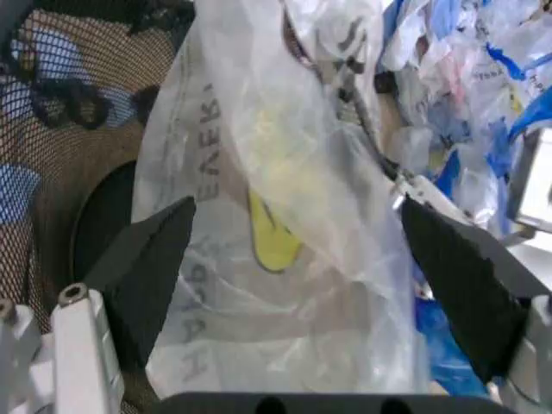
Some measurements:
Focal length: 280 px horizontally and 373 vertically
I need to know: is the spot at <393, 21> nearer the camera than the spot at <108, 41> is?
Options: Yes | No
No

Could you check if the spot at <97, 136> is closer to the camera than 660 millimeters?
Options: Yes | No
Yes

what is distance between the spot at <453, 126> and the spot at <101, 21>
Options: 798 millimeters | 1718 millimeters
798 millimeters

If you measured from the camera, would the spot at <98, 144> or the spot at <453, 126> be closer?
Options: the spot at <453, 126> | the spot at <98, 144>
the spot at <98, 144>

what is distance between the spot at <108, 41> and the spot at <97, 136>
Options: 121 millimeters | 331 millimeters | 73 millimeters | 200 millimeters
121 millimeters

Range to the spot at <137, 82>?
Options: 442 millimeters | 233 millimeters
442 millimeters

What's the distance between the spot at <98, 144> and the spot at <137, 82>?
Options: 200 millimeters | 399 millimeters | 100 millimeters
100 millimeters

